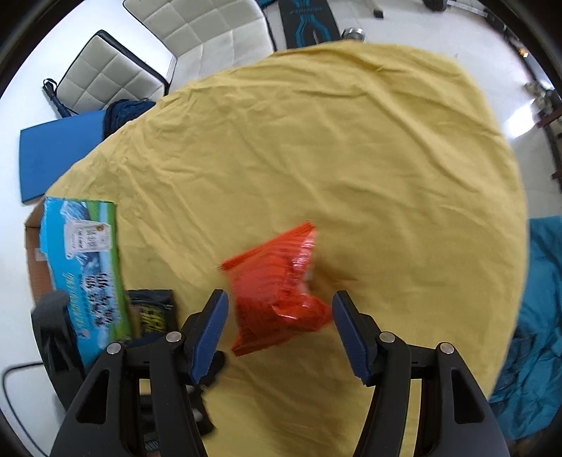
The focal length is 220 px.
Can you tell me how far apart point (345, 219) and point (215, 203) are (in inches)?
4.00

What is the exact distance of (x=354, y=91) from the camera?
0.131 meters

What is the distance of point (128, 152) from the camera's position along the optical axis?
0.209 metres

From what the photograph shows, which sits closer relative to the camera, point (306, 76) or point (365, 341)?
point (365, 341)

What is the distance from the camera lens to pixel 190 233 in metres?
0.179

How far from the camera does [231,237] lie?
166 millimetres

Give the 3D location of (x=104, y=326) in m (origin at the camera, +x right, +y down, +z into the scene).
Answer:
(-0.221, 0.112, 0.189)

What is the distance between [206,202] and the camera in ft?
0.564

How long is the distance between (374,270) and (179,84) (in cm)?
83.0

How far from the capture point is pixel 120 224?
0.217 meters

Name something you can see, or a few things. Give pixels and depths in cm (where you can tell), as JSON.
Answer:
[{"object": "orange bag", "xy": [278, 291], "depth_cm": 11.5}, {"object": "blue mat", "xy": [55, 155]}]

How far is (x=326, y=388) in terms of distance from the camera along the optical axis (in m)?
0.144

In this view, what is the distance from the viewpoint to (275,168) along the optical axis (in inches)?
5.95

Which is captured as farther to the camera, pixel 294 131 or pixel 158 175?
pixel 158 175

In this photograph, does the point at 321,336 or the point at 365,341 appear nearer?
the point at 365,341

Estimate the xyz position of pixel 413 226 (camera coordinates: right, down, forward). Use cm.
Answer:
(8.8, -0.8, 12.2)

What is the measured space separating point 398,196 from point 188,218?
167 mm

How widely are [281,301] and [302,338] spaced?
0.195 feet
